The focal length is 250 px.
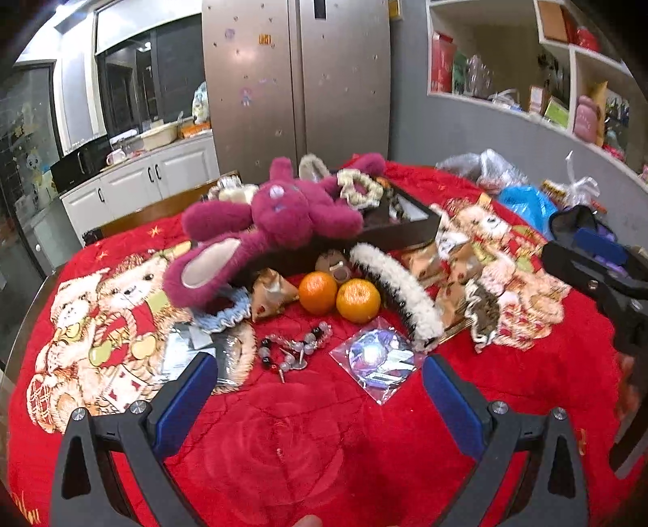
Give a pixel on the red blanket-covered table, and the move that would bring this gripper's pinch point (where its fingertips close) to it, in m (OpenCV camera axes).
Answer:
[365,454], offset (0.032, 0.086, 0.008)

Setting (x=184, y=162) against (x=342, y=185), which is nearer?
(x=342, y=185)

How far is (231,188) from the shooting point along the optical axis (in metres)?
0.316

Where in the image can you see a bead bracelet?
(294, 349)

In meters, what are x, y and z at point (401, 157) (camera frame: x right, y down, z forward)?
(0.456, -0.675, 1.203)

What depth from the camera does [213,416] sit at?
15.9 cm

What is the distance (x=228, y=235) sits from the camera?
225 millimetres

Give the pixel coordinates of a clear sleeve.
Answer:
[379,359]

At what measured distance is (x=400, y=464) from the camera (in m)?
0.129

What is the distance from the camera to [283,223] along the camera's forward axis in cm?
23.2

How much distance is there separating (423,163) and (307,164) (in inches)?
39.61

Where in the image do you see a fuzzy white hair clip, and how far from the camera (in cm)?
[399,300], 21.3 cm

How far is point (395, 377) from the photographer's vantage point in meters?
0.180

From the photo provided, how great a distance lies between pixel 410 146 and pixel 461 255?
1.131m

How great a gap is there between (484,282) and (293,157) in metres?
1.111

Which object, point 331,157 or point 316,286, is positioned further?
point 331,157

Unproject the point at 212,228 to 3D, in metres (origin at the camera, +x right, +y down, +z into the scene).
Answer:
(-0.113, -0.054, 0.242)

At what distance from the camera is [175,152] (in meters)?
1.231

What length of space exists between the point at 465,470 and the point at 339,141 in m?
1.305

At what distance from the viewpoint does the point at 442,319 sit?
20.7 centimetres

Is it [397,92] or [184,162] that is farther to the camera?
[184,162]
